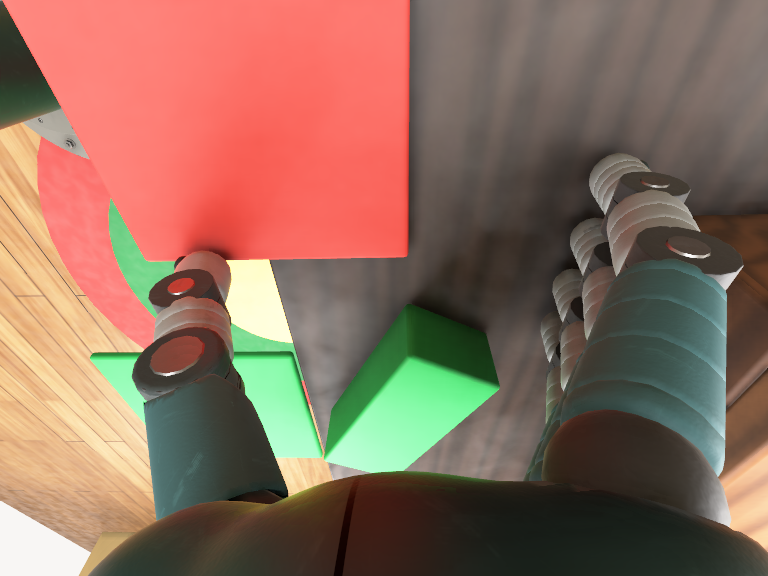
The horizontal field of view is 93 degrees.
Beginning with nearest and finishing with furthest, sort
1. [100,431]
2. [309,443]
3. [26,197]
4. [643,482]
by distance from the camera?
[643,482] < [309,443] < [26,197] < [100,431]

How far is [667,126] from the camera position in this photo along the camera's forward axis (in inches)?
4.61

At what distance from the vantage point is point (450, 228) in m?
0.14

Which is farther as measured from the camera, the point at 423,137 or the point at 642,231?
the point at 423,137

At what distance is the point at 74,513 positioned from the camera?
8.449 ft

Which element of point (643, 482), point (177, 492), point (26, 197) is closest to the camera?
point (643, 482)

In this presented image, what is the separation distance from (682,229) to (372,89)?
8.7 cm

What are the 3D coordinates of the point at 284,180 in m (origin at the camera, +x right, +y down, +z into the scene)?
(-0.035, -0.038, 0.127)

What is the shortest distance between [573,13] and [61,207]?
4.449 ft

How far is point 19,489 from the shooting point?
233.1cm

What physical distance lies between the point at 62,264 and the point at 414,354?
147.0 cm

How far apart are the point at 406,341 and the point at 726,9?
0.454ft

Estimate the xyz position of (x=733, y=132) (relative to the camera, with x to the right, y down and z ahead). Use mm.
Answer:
(113, -50, 118)

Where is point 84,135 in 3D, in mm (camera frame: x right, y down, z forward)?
(-98, -50, 119)

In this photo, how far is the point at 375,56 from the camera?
103 millimetres

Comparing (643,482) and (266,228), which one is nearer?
(643,482)

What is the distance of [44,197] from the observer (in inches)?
39.94

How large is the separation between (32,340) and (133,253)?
2.382 feet

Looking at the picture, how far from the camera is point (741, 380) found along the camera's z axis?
0.345 feet

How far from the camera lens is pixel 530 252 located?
0.488ft

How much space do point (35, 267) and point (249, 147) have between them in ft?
4.99

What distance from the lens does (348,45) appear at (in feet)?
0.33

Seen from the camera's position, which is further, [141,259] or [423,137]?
[141,259]
